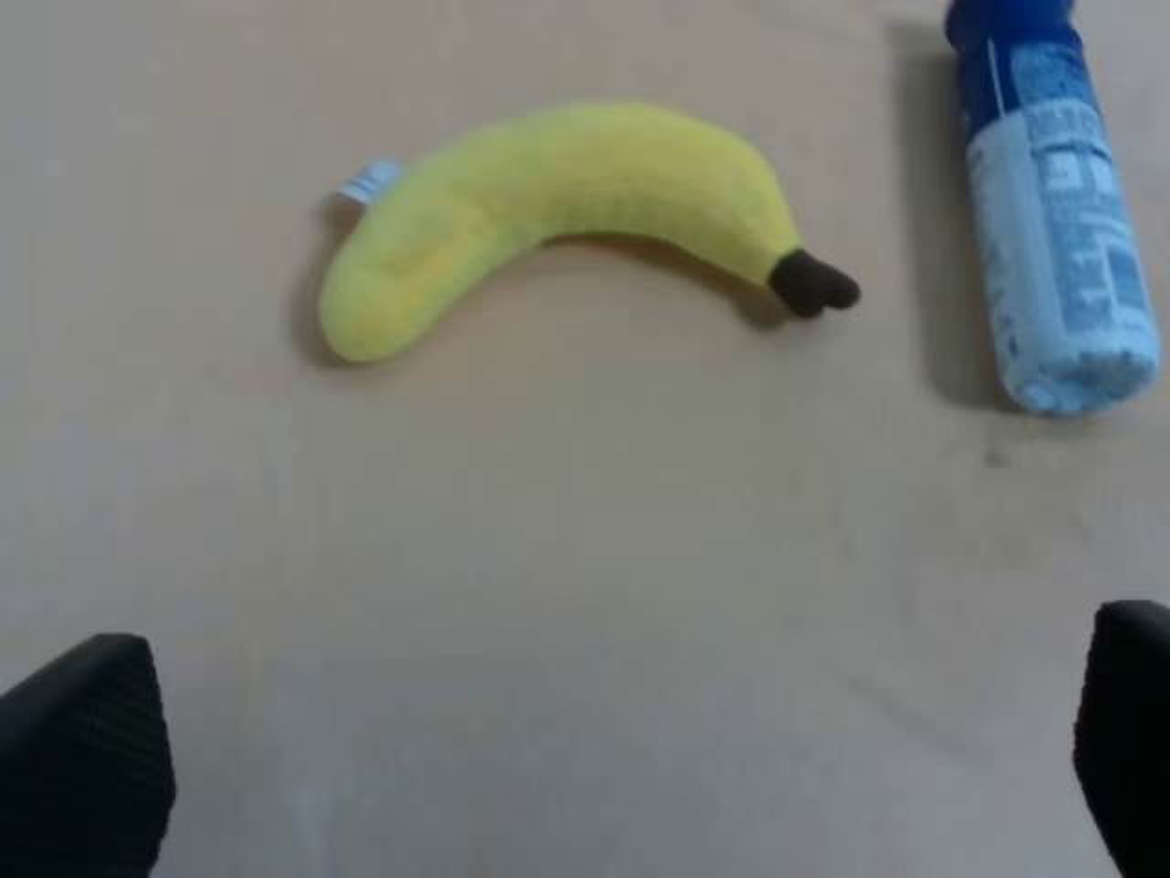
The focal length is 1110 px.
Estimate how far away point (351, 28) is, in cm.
46.0
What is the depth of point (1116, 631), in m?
0.112
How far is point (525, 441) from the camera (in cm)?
38.2
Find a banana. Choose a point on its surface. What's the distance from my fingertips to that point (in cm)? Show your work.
Where the fingertips would meet: at (624, 700), depth ≈ 12.0 cm
Banana: at (578, 169), depth ≈ 37.9 cm
Ahead = object depth - fingertip depth = 37.9 - 12.0 = 25.9 cm
Right of the fingertips ≈ -0.8 cm
Down from the fingertips ≈ -12.0 cm
Straight-line distance = sqrt(ahead^2 + right^2 + down^2) = sqrt(25.9^2 + (-0.8)^2 + (-12.0)^2) = 28.6 cm
